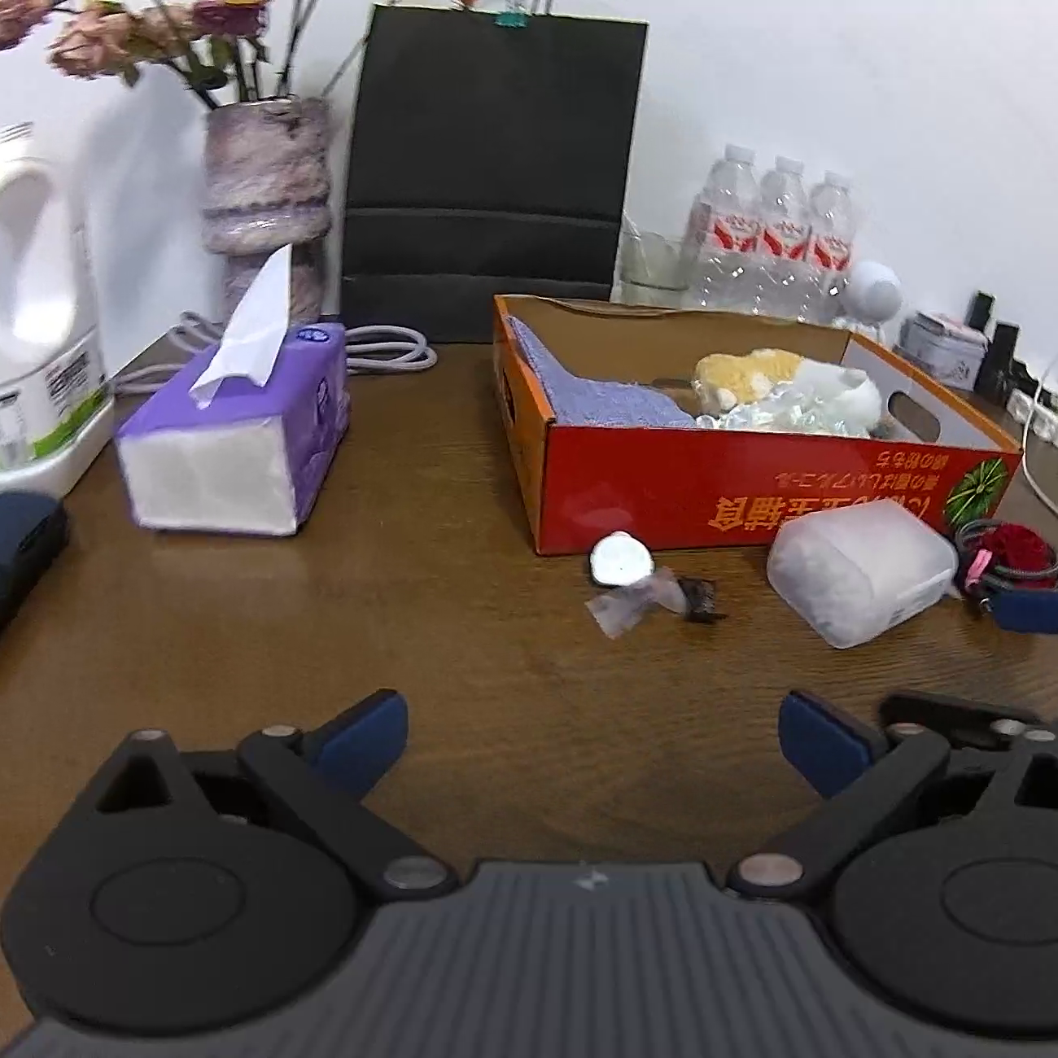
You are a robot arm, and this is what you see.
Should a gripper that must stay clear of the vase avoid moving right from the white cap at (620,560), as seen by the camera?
no
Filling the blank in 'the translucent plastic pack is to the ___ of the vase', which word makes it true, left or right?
right
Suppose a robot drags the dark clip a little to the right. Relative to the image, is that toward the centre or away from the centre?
away from the centre
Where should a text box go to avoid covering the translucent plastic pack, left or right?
left
